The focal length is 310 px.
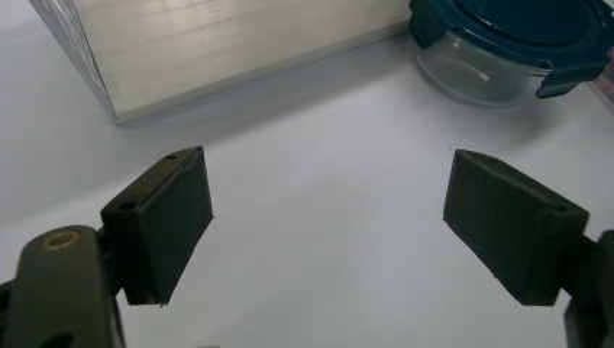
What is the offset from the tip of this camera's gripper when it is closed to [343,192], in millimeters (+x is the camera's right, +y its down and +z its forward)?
(16, 6, 107)

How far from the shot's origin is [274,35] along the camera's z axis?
0.277m

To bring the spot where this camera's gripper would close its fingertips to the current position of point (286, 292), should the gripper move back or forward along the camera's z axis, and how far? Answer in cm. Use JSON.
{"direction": "forward", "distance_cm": 6.9}

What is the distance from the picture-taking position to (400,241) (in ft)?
0.673

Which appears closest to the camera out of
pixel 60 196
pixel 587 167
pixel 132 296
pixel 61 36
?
pixel 132 296

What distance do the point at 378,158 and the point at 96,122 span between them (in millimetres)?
211

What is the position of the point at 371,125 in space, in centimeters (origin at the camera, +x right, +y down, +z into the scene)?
(5.3, -3.9, 25.3)

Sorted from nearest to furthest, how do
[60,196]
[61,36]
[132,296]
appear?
[132,296]
[61,36]
[60,196]

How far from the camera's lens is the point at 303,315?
17.6 cm

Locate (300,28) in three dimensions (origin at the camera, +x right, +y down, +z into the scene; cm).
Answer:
(-0.5, -13.3, 28.6)

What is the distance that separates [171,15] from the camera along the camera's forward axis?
0.912 ft

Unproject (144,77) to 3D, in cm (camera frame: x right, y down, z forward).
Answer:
(-12.3, -7.3, 23.7)

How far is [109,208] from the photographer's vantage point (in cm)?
7.1

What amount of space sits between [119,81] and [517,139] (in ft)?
1.049

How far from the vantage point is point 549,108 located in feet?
0.924

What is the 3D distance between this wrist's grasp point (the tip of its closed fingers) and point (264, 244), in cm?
9.7

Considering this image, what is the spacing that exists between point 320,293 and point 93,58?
0.802 ft

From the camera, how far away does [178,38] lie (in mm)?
263

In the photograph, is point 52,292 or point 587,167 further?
point 587,167

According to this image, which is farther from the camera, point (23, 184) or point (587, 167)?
point (587, 167)

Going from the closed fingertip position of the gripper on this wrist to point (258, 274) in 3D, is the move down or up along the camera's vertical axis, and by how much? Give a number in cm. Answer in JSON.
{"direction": "down", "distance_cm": 5.3}

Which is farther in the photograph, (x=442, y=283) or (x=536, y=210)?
(x=442, y=283)

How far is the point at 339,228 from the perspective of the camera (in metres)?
0.205

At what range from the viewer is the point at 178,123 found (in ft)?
0.770

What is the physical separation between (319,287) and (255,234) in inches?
2.00

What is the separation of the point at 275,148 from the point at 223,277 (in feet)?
0.319

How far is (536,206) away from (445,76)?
0.736ft
